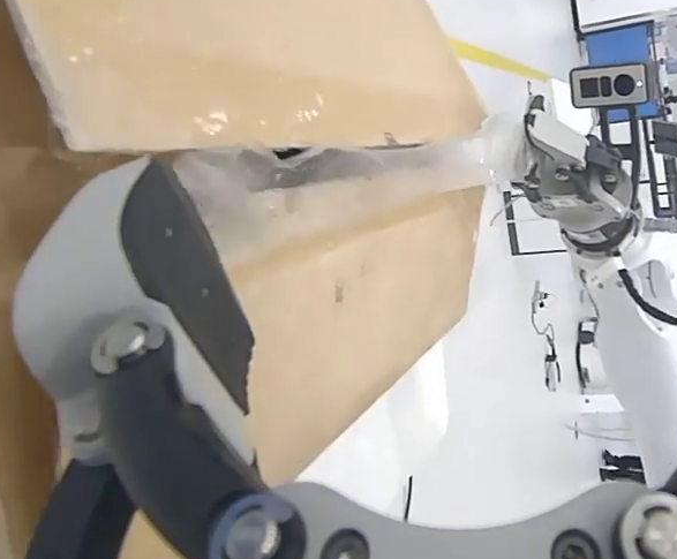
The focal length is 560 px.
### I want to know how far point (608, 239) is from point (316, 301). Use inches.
10.7 in

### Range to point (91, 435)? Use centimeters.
9.6 cm

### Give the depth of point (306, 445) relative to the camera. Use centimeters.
24.8 cm

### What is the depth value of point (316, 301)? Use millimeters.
241 mm

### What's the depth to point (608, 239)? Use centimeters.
40.2 cm

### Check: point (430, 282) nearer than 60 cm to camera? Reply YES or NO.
YES

